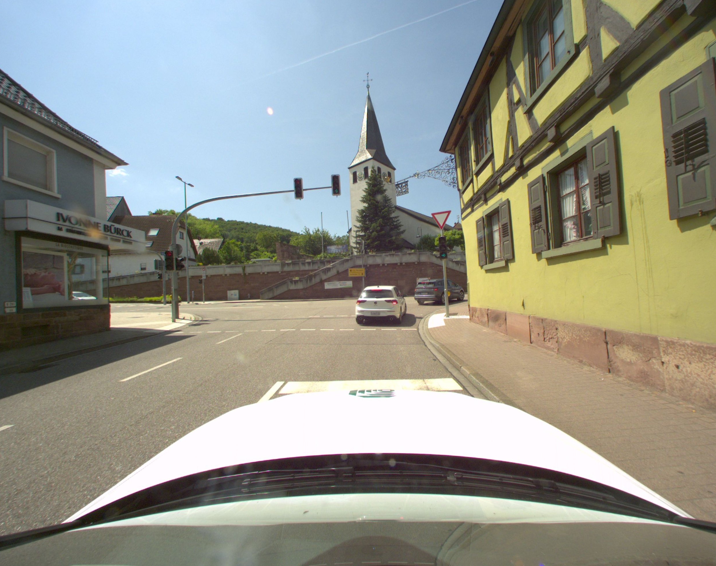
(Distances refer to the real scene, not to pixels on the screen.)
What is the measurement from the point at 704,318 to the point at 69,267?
15285mm

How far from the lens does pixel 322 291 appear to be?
35512mm

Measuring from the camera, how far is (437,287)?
1725 cm

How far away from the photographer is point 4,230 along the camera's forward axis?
25.5ft

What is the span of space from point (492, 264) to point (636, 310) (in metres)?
4.07

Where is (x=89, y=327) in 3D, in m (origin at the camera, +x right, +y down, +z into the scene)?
(-9.14, 1.50, 9.89)

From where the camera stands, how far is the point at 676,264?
2.86 metres

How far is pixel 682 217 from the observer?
278 cm

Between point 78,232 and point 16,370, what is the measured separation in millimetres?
4804

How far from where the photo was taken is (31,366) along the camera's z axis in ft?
20.7

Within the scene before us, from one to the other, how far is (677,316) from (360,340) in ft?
19.5

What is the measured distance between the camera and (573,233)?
15.3ft

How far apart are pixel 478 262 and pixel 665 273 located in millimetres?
5548

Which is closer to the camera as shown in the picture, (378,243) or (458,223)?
(458,223)

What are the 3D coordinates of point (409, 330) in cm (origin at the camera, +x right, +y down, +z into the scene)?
(171, 153, 908)

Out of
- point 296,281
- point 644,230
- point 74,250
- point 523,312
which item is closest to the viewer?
point 644,230

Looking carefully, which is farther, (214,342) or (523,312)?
(214,342)

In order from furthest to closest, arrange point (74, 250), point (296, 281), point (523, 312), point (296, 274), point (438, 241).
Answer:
point (438, 241), point (296, 274), point (296, 281), point (74, 250), point (523, 312)

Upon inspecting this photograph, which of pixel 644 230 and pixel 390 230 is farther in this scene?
pixel 390 230

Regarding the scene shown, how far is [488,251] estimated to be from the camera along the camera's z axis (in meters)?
7.83

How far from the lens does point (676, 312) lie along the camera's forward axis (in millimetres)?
2898

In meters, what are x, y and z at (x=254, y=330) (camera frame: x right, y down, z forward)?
(-3.59, 1.65, 9.97)

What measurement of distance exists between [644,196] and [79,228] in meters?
13.6
